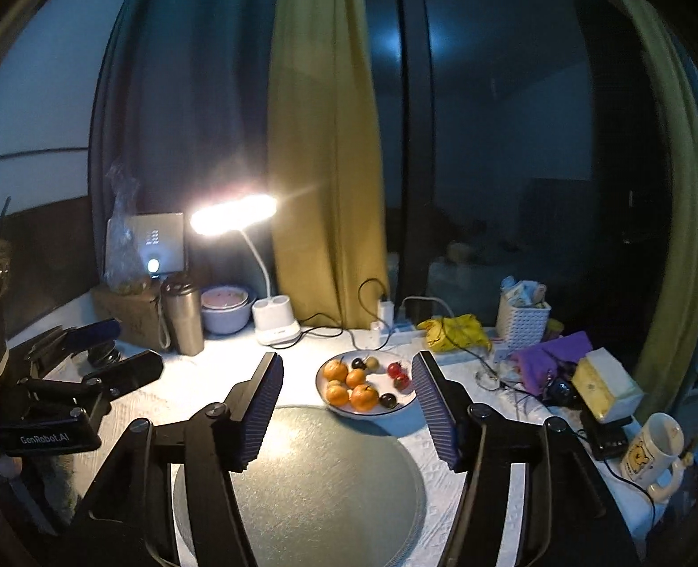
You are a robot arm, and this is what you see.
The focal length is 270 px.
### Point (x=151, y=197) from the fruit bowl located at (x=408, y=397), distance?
29.4 in

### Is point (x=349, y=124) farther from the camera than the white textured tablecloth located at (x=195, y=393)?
yes

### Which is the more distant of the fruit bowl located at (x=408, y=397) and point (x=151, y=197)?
point (x=151, y=197)

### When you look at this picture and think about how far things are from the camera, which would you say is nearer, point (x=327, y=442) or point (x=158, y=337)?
point (x=327, y=442)

